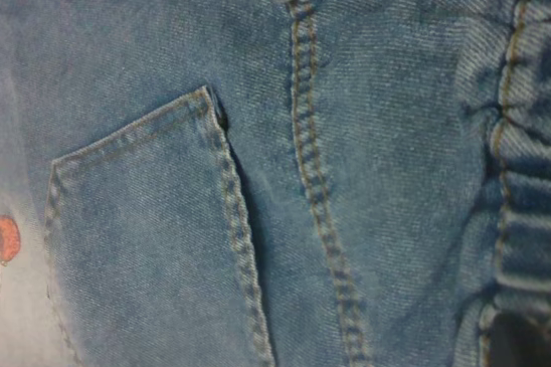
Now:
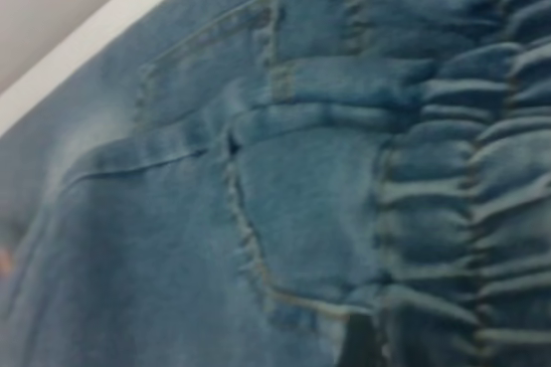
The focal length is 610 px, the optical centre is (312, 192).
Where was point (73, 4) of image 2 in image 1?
out of view
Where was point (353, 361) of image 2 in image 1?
on the gripper
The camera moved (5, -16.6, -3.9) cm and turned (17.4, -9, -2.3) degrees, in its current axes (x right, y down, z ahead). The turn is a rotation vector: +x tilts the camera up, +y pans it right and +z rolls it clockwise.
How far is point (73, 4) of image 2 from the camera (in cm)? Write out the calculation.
Same point in image 1: out of view, so can't triangulate
Depth ≈ 40.6 cm
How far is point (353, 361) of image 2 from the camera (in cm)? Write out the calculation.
Same point in image 1: it moves with the camera, so can't triangulate
Depth ≈ 10.4 cm
